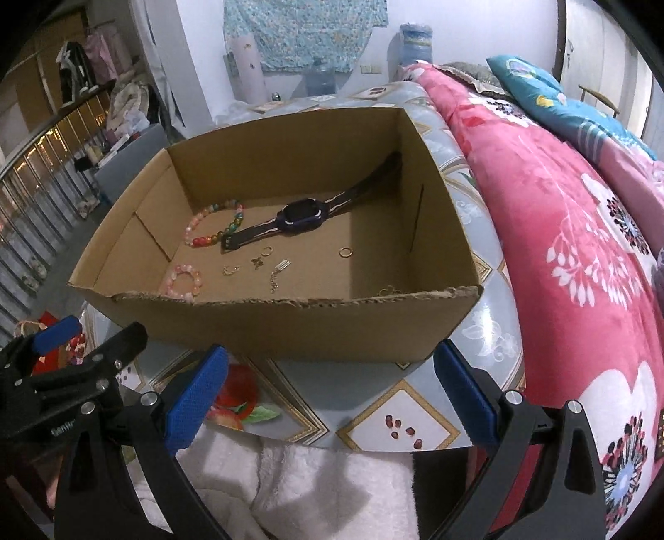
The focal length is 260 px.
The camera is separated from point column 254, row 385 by 19.2 centimeters.
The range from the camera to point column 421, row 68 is 63.3 centimeters.
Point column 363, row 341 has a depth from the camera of 14.5 centimeters.
